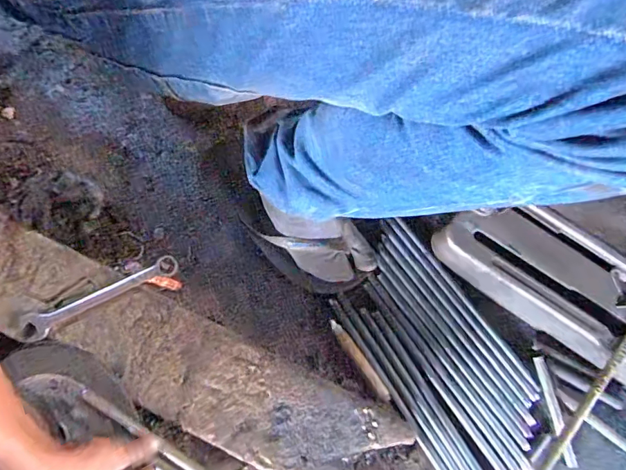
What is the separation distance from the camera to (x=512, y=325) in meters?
0.60

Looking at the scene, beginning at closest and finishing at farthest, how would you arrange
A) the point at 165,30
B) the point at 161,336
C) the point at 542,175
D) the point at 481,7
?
the point at 481,7 → the point at 542,175 → the point at 165,30 → the point at 161,336

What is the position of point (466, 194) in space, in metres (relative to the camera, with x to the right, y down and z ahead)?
(0.083, -0.022, 0.240)

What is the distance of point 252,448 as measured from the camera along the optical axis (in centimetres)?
52.3

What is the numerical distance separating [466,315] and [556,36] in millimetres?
500

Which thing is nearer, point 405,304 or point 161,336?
point 161,336

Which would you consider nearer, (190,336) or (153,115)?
(190,336)

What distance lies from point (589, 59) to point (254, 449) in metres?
0.51

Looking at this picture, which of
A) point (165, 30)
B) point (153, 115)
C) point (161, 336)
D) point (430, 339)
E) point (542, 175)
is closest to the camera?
point (542, 175)

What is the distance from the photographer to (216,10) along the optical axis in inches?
9.14

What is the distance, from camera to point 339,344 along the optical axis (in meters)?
0.59

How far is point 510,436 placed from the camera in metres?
0.57

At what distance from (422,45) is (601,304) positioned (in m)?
0.52

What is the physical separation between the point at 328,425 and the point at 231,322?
0.604 feet

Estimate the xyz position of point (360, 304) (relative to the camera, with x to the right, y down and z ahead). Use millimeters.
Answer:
(64, 94, 607)

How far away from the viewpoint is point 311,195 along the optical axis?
0.40 metres

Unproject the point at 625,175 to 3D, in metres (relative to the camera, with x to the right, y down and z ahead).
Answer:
(0.126, -0.024, 0.178)

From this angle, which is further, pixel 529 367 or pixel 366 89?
pixel 529 367

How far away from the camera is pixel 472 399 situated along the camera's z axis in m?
0.58

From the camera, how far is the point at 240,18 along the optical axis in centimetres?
22.6

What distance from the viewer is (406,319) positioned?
1.989 ft

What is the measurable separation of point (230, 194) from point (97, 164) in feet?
0.65

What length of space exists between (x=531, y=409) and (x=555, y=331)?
10.7 centimetres
